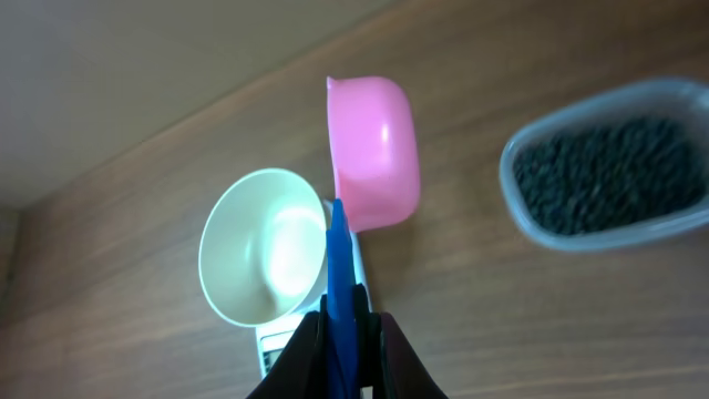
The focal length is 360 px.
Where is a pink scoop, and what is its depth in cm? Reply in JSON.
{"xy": [370, 121], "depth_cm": 13.8}
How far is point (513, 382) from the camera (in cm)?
33.2
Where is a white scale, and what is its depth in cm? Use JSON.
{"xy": [271, 343], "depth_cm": 43.0}
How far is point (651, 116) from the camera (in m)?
0.304
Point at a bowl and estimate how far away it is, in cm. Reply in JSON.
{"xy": [670, 98], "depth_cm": 28.5}
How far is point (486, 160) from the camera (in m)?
0.400
